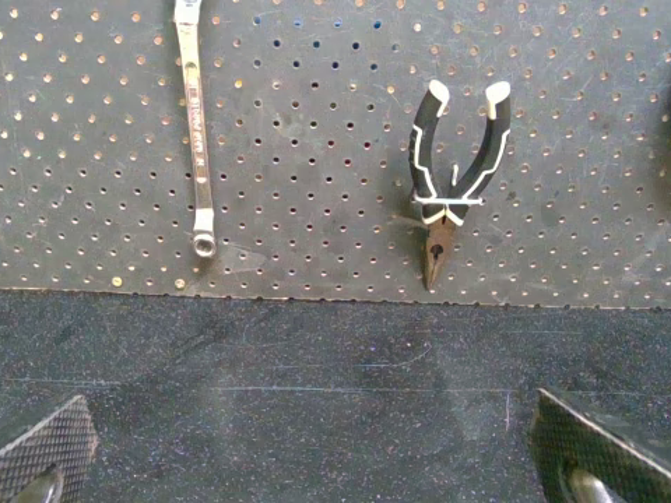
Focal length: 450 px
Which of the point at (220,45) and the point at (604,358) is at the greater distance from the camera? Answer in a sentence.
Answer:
From the camera's viewpoint, the farther of the point at (220,45) and the point at (604,358) is the point at (604,358).
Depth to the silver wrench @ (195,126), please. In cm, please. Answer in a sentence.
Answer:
The depth of the silver wrench @ (195,126) is 30.4 cm.
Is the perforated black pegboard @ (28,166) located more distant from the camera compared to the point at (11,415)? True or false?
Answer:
True.
